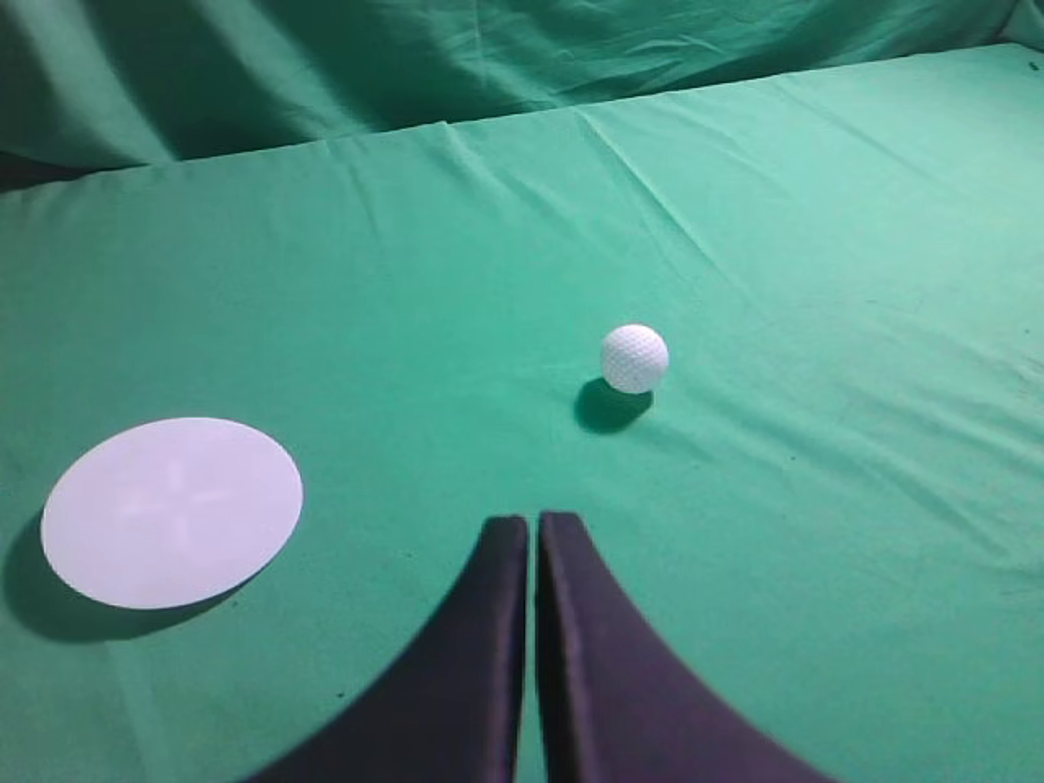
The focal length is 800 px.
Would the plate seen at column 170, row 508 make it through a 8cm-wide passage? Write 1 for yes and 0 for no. 0
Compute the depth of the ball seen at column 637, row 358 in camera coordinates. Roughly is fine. Estimated at 44cm.
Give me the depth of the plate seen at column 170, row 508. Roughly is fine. 40cm, roughly.
